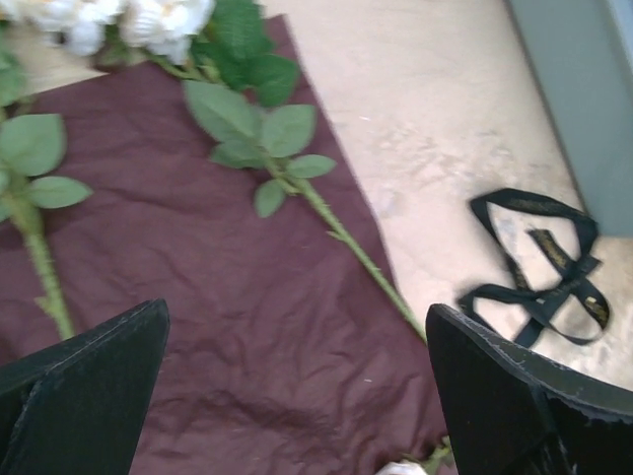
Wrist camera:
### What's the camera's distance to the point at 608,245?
50.6 centimeters

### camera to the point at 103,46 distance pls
28.2 centimeters

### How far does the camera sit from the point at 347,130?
37.2 centimeters

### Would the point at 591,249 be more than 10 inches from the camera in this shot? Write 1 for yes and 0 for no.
1

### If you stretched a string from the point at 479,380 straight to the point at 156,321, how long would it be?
9.3 centimeters

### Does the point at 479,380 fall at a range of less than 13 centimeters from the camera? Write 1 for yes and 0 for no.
1

